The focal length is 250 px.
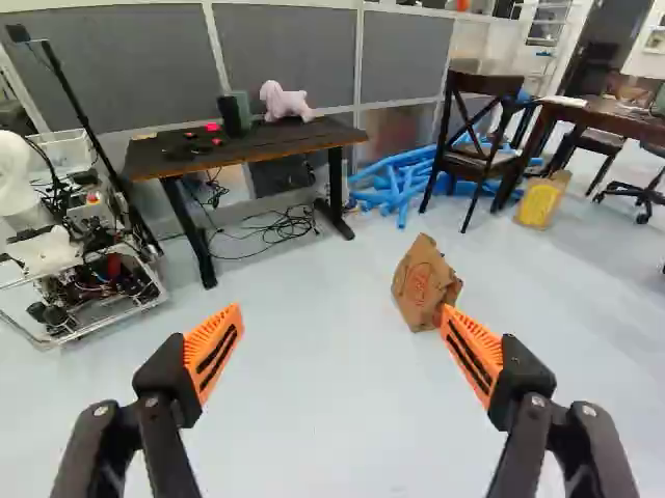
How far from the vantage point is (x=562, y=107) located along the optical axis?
1.321 metres

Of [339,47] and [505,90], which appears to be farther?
[339,47]

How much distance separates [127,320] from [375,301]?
47.65 inches

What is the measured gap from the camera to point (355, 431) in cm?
84.4

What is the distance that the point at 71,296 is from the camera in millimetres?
1022

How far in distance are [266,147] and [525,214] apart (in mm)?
1845

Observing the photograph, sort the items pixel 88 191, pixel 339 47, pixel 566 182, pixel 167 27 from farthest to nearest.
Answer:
pixel 566 182, pixel 339 47, pixel 167 27, pixel 88 191

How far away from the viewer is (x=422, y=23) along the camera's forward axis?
1.687m

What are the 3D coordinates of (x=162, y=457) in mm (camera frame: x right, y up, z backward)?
(-63, -69, -83)

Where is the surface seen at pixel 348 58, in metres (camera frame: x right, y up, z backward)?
(0.037, 1.315, -1.601)

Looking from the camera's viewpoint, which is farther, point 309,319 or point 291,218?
point 291,218

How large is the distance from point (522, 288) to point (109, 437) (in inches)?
66.28

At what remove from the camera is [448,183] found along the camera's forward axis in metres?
2.148

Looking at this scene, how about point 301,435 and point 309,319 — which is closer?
point 301,435

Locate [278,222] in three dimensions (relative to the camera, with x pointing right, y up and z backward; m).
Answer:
(-0.473, 0.269, -1.829)

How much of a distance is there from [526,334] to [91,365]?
6.251 ft

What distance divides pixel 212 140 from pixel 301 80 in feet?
2.492

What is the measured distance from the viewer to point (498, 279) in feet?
4.664

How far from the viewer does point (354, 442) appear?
81.9 cm

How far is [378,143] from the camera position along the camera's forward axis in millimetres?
2090

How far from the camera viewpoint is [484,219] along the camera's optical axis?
1.909 m

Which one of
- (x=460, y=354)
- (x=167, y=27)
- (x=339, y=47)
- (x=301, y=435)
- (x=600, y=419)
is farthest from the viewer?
(x=339, y=47)

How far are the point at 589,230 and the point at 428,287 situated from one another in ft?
5.506
